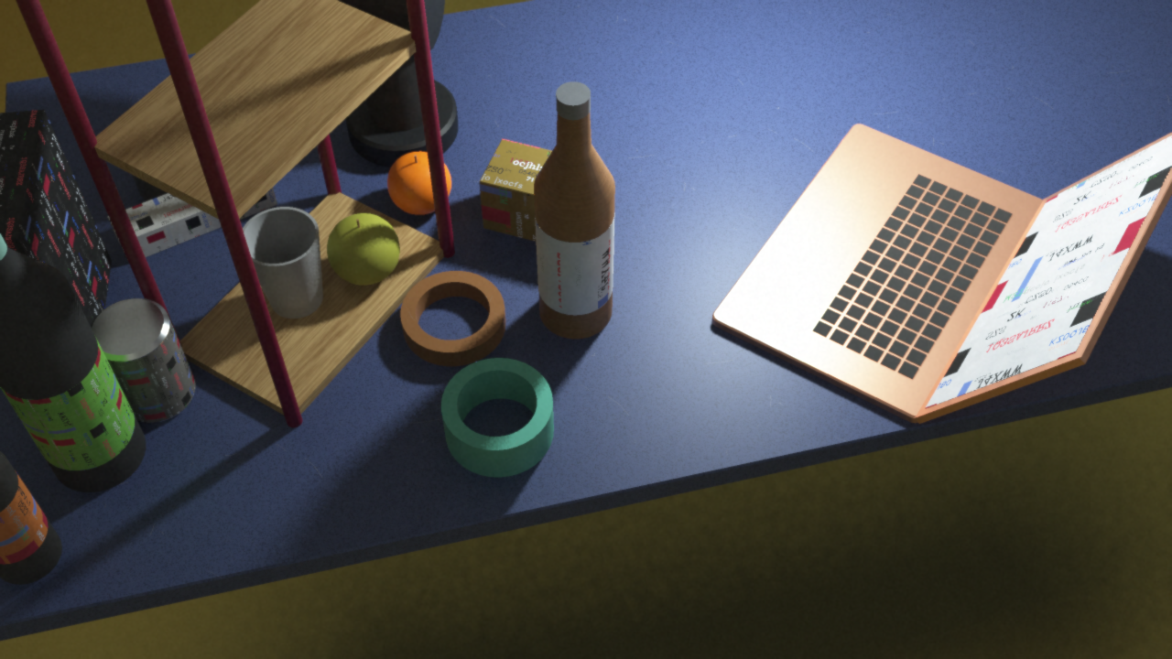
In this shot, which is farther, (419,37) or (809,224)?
(809,224)

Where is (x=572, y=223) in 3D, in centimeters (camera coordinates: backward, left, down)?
(-119.7, 1.2, -9.7)

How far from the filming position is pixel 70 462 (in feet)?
3.887

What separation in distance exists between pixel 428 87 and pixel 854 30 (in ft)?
2.152

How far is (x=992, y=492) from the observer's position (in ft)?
6.305

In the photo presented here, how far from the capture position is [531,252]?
140.9 cm

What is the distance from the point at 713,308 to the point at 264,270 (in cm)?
45.8

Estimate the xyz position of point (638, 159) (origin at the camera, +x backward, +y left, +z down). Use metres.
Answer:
(-1.493, -0.060, -0.195)

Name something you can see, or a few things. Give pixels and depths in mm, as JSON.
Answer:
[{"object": "laptop", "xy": [943, 274], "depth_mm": 1372}, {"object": "bottle", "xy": [574, 224], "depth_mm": 1198}]

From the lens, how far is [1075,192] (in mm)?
1376

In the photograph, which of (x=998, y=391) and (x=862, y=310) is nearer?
(x=998, y=391)

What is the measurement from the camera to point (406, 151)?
1461mm

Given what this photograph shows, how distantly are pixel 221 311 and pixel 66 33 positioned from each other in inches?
58.25

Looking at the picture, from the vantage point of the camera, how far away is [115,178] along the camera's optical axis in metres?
1.476

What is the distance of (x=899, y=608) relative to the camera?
181.0cm

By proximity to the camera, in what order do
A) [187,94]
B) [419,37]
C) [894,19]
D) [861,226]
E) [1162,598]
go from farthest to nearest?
[1162,598], [894,19], [861,226], [419,37], [187,94]

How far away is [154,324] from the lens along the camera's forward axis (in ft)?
3.970

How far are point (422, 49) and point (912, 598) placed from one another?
42.64 inches
